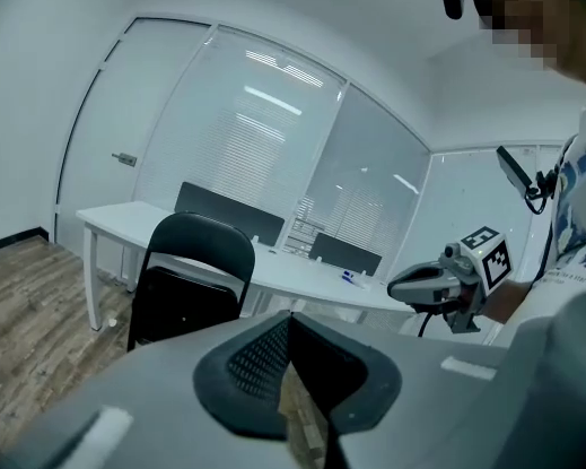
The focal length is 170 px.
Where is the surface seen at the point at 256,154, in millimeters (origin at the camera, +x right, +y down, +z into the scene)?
(-263, -589, 1158)

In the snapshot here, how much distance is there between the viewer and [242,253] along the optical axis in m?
0.689

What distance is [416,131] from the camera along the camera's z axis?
1.458 m

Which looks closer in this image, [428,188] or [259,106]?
[259,106]

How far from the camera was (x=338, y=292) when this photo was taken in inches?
38.66

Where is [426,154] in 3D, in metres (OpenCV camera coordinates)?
(1.556, -0.921, 1.580)

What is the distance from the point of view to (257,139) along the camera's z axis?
3.719ft

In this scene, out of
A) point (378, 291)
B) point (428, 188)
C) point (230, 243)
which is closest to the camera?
point (230, 243)

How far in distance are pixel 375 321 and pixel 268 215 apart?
62.18 inches

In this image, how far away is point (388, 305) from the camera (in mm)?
1078

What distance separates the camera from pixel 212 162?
3.576 feet

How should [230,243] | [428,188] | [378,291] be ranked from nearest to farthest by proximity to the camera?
[230,243], [378,291], [428,188]

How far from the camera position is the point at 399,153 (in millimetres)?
1474

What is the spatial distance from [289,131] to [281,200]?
540mm

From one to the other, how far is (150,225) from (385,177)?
188.0 centimetres

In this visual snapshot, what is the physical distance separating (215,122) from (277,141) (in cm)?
48.2

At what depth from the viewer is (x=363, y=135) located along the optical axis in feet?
4.379

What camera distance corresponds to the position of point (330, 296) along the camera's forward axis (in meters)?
0.893

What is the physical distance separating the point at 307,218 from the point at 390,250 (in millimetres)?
1027

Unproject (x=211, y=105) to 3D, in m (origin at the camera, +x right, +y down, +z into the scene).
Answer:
(-0.590, -0.942, 0.986)

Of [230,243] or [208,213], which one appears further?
[208,213]

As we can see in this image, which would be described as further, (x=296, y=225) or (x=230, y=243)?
(x=296, y=225)

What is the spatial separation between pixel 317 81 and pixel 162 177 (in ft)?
4.782
